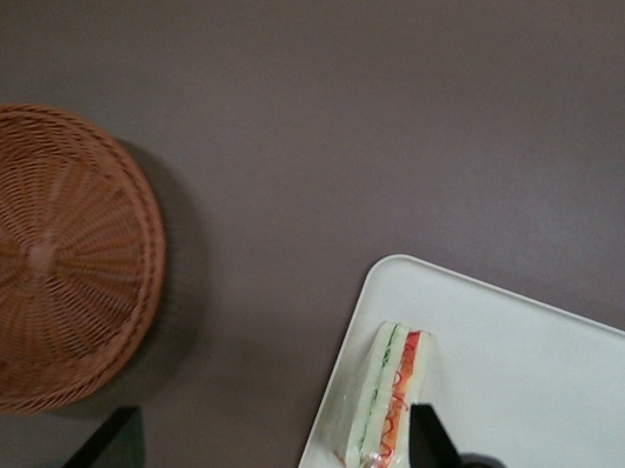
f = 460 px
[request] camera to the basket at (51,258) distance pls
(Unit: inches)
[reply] 19.2 inches
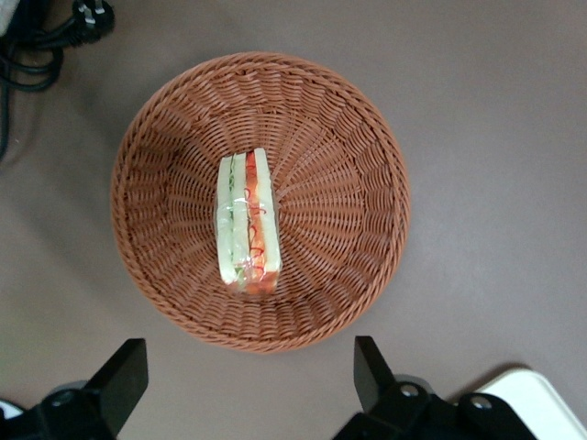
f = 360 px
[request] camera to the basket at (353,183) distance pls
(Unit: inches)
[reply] 15.0 inches
